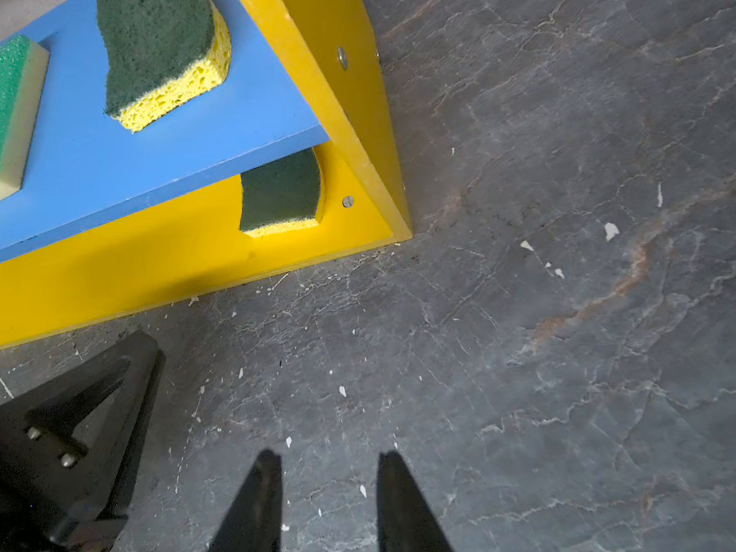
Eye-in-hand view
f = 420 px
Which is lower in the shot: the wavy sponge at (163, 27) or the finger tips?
the finger tips
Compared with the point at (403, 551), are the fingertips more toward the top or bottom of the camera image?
top
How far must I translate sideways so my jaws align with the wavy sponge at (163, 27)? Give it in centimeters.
left: 8.4 cm
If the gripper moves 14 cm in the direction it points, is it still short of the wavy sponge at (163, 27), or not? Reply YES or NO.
YES
